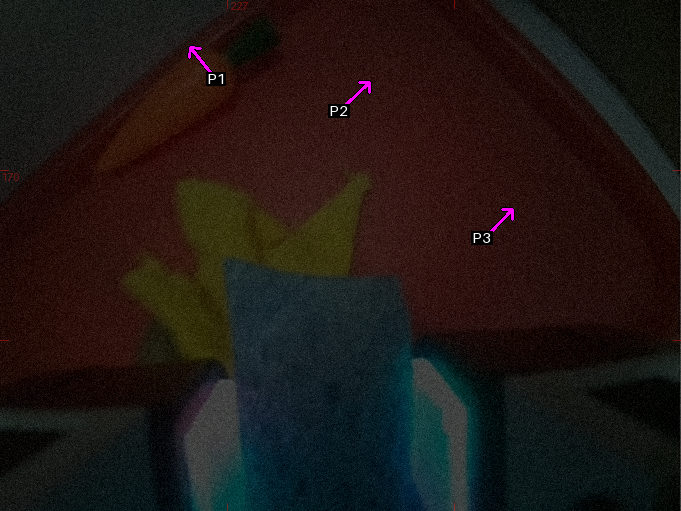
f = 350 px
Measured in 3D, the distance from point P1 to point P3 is 21.2 cm.
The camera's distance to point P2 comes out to 20.5 cm.
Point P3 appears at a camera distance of 19.3 cm.
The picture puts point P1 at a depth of 20.4 cm.
